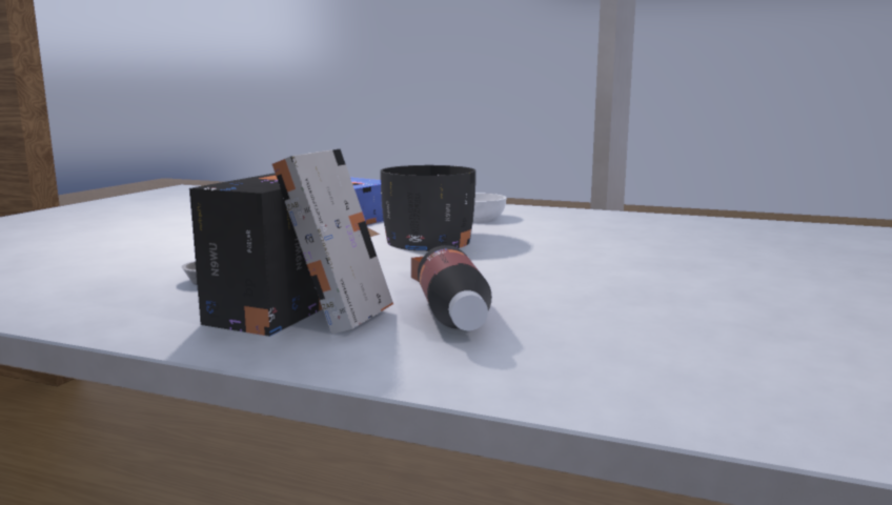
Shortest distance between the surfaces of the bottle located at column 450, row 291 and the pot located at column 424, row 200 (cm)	20.4
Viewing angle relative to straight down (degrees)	77
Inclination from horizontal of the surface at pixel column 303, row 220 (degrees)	90
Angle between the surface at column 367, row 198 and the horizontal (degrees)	90
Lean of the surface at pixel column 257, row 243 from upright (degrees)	0
